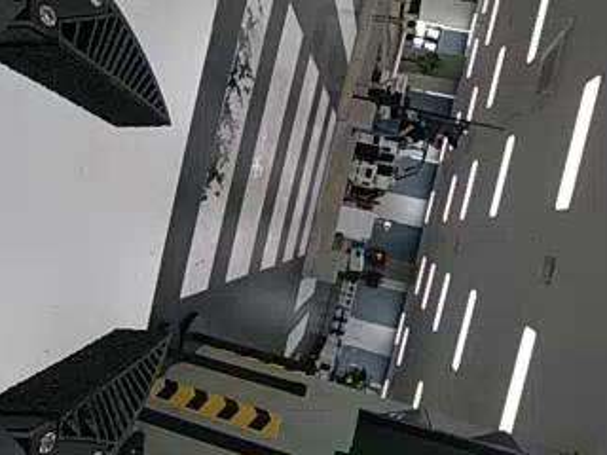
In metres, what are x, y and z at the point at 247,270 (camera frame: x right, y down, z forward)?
(-0.507, 0.390, 3.782)

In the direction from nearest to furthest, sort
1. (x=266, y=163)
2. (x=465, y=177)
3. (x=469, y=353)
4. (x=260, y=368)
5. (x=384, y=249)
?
1. (x=260, y=368)
2. (x=266, y=163)
3. (x=469, y=353)
4. (x=465, y=177)
5. (x=384, y=249)

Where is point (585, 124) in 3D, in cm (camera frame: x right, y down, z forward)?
(262.4, -96.4, 372.5)

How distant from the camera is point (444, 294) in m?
8.29

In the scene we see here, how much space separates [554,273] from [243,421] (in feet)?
9.86

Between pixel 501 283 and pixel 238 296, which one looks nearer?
pixel 238 296

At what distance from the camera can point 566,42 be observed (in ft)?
15.74

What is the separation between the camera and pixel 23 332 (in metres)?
0.44

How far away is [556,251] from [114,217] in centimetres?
410.5

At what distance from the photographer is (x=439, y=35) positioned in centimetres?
1317.8

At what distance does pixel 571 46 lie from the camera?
15.022 ft

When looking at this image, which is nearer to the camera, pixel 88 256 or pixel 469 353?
pixel 88 256

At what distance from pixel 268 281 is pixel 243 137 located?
2.13 meters

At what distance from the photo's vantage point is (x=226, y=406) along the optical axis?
233.1 cm

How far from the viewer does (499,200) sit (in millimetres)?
5974

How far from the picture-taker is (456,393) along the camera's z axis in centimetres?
579.7

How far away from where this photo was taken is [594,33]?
4046mm

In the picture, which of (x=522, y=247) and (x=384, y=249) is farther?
(x=384, y=249)

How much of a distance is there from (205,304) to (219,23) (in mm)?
1835

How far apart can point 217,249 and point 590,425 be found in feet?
9.02

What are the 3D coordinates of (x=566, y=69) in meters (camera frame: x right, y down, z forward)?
(3.011, -1.817, 4.585)

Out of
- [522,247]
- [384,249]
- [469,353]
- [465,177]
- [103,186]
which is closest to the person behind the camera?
[103,186]

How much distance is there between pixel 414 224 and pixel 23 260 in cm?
1301.6
